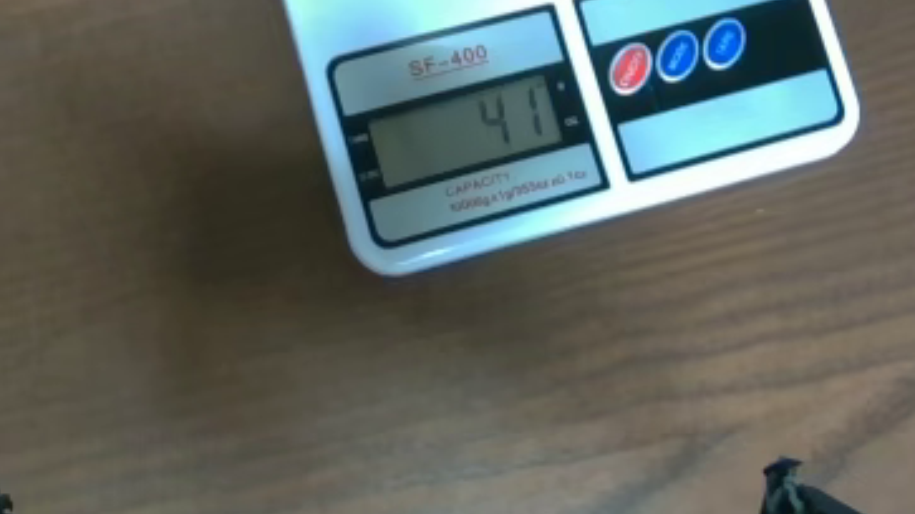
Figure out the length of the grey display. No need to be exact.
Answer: 2 inches
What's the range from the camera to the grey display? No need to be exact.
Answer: 9 inches
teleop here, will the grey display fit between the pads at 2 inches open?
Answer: yes
